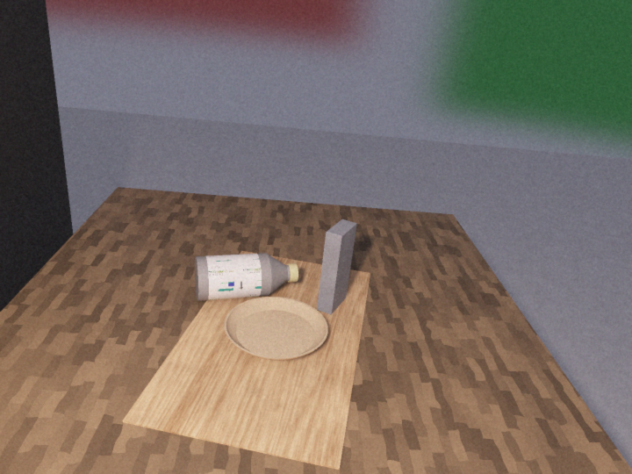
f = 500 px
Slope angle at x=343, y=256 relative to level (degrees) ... 90
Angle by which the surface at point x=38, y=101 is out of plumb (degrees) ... 0
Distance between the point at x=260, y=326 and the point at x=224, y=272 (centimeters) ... 9.9
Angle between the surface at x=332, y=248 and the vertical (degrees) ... 0
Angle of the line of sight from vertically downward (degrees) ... 65
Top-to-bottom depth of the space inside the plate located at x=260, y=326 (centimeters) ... 1.3
